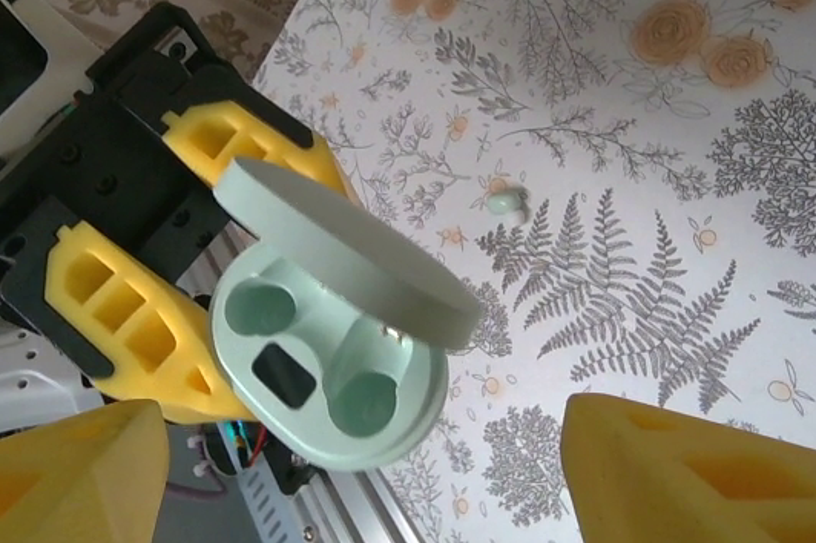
the lid depth (from camera): 9.5 cm.
Hand cam up/down from the gripper's centerline for the lid: Up.
side offset from the gripper to the charging case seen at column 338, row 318: Left: 0.5 cm.
camera range to the charging case: 12.7 cm.
